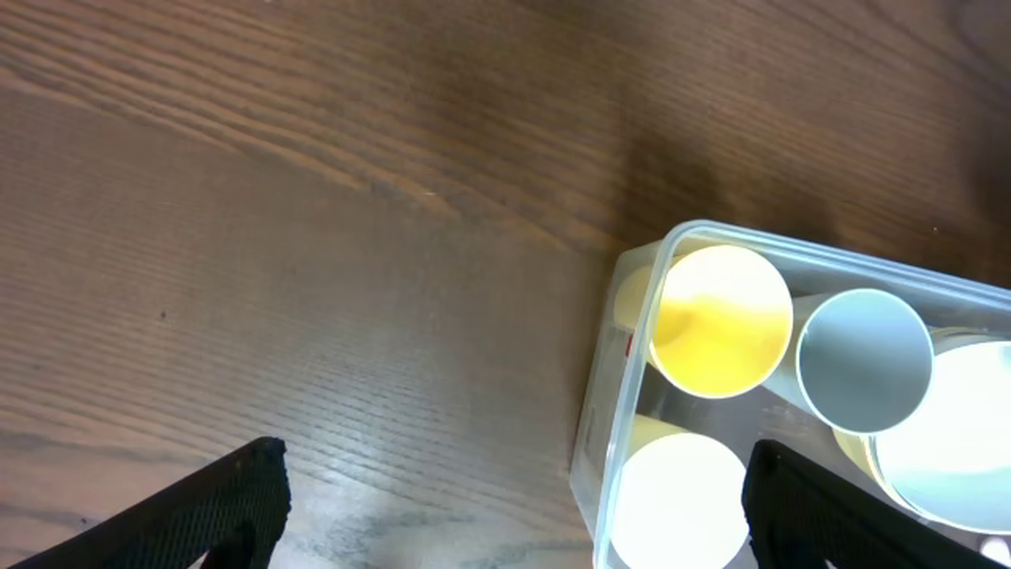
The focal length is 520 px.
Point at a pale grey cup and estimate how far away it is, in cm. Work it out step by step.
Location: (855, 372)
Opposite edges: (831, 425), (880, 291)
Span in pixels = sqrt((880 - 831)^2 + (425 - 291)^2) = 143 px
True span ≈ 7.8 cm
Distance from the camera = focal length * true span / span in pixels = 520 * 7.8 / 143 = 28.4 cm
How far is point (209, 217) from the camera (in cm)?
30.3
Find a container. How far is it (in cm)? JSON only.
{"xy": [956, 302], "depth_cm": 27.3}
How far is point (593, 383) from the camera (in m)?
0.32
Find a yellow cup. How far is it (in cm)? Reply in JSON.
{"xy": [724, 313], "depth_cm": 30.2}
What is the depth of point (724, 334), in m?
0.30
